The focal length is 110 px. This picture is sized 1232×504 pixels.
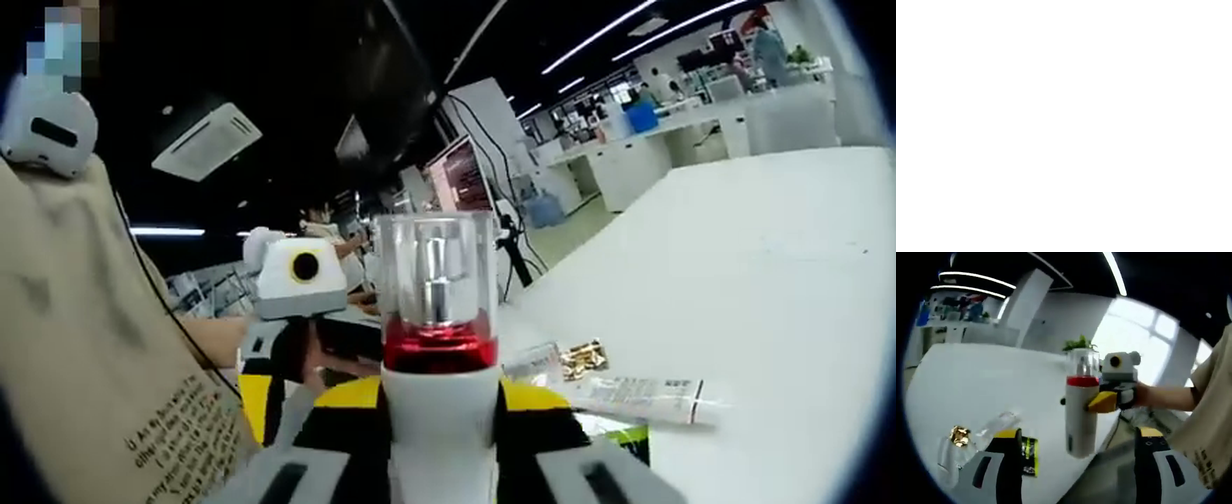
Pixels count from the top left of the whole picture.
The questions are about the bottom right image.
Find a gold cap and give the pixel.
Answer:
(961,436)

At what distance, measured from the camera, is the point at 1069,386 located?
14.2 centimetres

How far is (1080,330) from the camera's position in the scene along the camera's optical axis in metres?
2.45

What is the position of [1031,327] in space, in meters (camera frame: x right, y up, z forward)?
(-1.047, 1.613, 3.208)

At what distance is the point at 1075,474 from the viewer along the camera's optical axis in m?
0.21

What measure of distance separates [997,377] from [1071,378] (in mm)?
492

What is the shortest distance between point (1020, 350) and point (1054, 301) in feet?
8.59

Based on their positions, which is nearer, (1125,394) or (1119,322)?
(1125,394)

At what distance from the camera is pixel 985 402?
316mm

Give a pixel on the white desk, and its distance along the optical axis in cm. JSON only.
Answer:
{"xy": [989, 378], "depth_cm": 45.1}

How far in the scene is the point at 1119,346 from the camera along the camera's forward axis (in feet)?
6.72

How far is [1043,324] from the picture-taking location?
9.843 ft

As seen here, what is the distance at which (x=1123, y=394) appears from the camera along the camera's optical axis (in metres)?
0.15

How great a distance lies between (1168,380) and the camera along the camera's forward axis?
143.9cm

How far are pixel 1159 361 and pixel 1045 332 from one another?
2.91 m

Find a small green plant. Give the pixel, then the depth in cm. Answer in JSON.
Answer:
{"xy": [1079, 344], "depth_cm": 106.6}

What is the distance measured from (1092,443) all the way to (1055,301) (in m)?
3.53

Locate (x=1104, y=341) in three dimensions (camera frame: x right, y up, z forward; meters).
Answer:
(0.856, 0.793, 2.199)

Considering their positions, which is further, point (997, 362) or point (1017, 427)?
point (997, 362)

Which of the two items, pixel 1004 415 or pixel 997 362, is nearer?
pixel 1004 415
